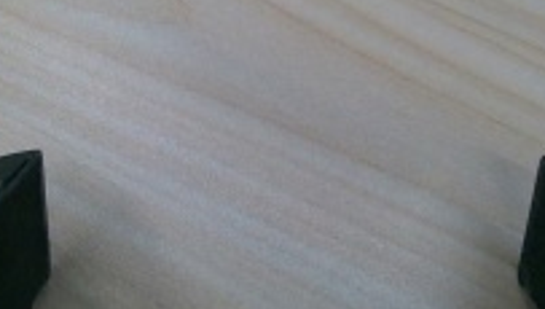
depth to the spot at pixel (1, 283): 7.1 cm
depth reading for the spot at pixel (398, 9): 13.2 cm
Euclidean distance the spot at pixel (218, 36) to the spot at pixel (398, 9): 4.1 cm
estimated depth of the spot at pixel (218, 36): 12.6 cm
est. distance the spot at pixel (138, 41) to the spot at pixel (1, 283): 6.7 cm
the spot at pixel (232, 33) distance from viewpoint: 12.6 cm
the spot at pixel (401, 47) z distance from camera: 12.8 cm
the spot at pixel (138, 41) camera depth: 12.4 cm
